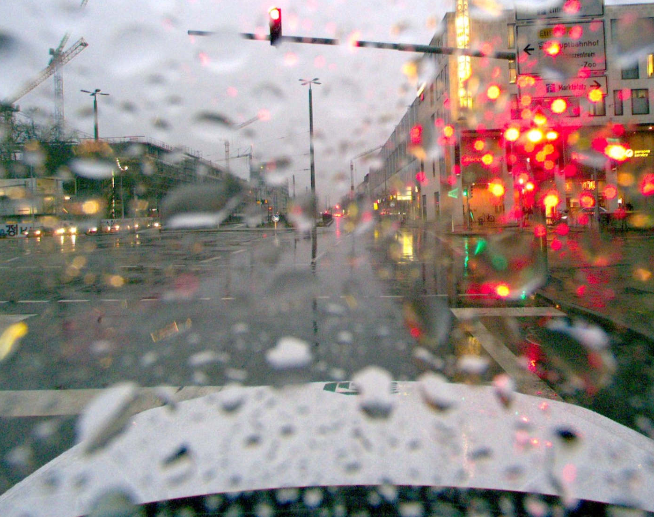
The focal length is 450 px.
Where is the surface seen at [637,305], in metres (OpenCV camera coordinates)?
(4.48, 0.66, 6.35)

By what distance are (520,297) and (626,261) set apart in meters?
5.30

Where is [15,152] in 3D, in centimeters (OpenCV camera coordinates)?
(-4993, -1712, 7526)

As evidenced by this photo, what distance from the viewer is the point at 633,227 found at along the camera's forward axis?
22.6 meters

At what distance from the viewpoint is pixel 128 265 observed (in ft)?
44.6

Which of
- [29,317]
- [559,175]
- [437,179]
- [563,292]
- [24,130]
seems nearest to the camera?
[29,317]

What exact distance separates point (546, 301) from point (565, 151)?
4185 cm

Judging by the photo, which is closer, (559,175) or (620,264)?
(620,264)

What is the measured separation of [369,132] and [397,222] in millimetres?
11522

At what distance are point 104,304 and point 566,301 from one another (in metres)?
7.47

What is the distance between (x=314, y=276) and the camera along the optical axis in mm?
10610

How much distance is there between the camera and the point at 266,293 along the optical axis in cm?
855

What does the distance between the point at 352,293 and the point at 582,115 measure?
44034mm

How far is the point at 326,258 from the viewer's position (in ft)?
47.3

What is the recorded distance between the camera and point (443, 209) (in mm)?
49802

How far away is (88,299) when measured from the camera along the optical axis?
8438mm

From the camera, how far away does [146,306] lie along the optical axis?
7.73 metres

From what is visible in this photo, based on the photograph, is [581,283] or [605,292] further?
[581,283]

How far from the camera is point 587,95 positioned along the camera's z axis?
9737mm

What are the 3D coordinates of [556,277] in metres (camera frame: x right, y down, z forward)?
(4.80, 0.39, 9.24)

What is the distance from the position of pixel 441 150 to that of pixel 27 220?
198ft

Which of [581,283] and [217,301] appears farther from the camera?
[581,283]

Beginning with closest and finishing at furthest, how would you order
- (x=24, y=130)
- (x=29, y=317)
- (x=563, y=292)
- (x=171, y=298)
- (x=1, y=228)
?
(x=29, y=317), (x=563, y=292), (x=171, y=298), (x=1, y=228), (x=24, y=130)
